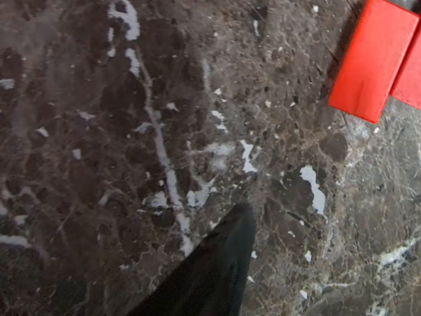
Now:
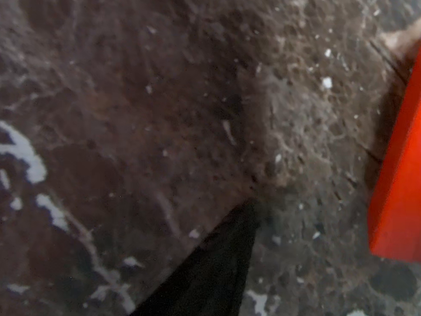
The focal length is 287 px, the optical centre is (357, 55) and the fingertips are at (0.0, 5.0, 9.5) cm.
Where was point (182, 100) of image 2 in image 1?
[234, 3]
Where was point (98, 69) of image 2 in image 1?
out of view
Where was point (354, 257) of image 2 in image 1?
[312, 124]
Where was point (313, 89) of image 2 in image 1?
[308, 11]
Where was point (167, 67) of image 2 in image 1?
out of view
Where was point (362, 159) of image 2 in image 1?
[327, 57]
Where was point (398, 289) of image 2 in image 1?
[336, 152]
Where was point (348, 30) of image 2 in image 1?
out of view
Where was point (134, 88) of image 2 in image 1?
out of view
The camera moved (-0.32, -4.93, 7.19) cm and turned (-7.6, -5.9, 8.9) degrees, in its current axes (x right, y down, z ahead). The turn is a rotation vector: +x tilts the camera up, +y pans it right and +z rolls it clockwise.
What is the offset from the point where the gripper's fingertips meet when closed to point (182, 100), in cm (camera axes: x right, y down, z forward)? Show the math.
Same point in image 1: (234, 3)
Lens distortion: small, but non-square pixels can throw off triangulation
Estimated depth ~ 8.5 cm
Right of the camera = (x - centre x) * depth / focal length = (182 - 357) * 8.5 / 287 = -5.2 cm
Down from the camera = (y - centre y) * depth / focal length = (100 - 55) * 8.5 / 287 = 1.3 cm
From the fingertips = (right, down, depth) - fingertips = (-5.2, 1.3, 8.5) - (0.0, 5.0, 9.5) = (-5.2, -3.7, -1.0) cm
Between the fingers? no
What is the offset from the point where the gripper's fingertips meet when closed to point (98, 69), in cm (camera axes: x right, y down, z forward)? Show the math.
Same point in image 1: out of view, so can't triangulate
Estimated depth ~ 8.2 cm
Right of the camera = (x - centre x) * depth / focal length = (98 - 357) * 8.2 / 287 = -7.4 cm
Down from the camera = (y - centre y) * depth / focal length = (69 - 55) * 8.2 / 287 = 0.4 cm
From the fingertips = (right, down, depth) - fingertips = (-7.4, 0.4, 8.2) - (0.0, 5.0, 9.5) = (-7.4, -4.6, -1.3) cm
Between the fingers? no
